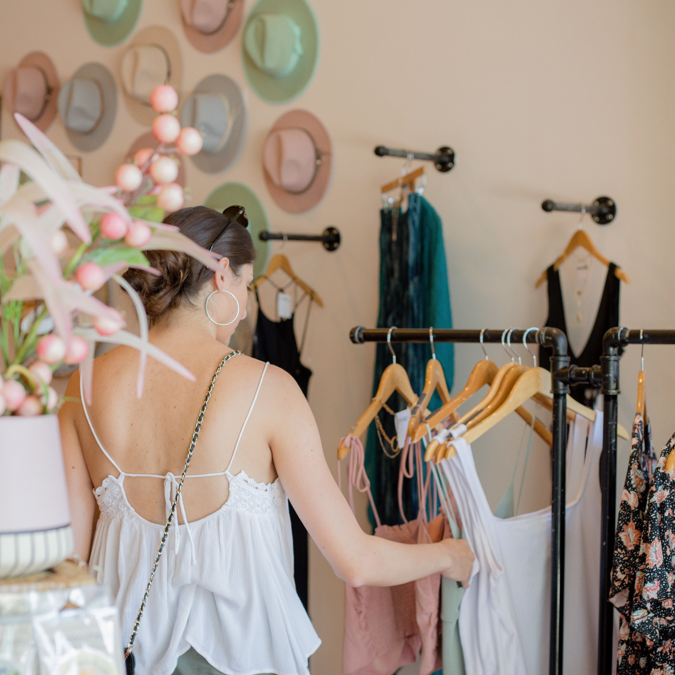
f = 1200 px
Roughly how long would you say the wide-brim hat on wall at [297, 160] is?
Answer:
Roughly 1.1 feet at its longest.
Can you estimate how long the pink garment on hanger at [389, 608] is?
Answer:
2.0 feet.
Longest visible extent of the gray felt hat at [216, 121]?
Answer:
close to 1.1 feet
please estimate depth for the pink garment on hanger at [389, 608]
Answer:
Roughly 9.9 feet.
